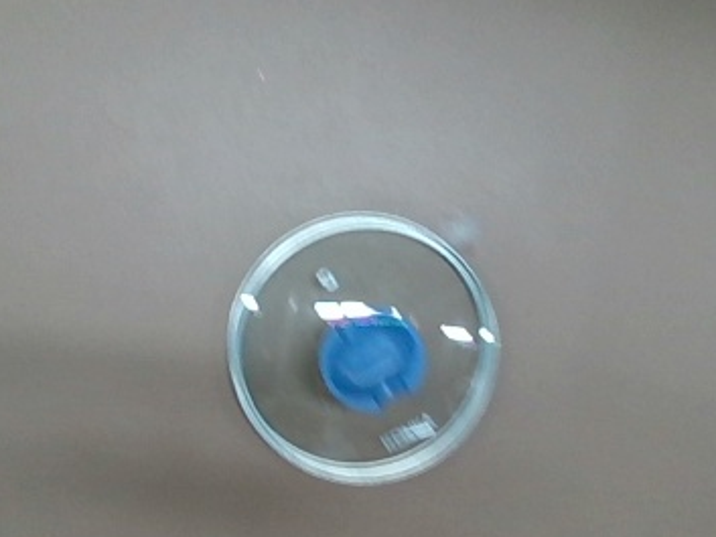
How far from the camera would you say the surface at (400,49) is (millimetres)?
505 millimetres.
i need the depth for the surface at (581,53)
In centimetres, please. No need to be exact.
52 centimetres.
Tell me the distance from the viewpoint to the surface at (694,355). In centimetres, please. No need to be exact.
54 centimetres.
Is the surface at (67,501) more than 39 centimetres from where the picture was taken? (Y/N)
Y.
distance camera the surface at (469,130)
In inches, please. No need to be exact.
20 inches.
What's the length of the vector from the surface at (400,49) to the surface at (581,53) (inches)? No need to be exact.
5 inches.
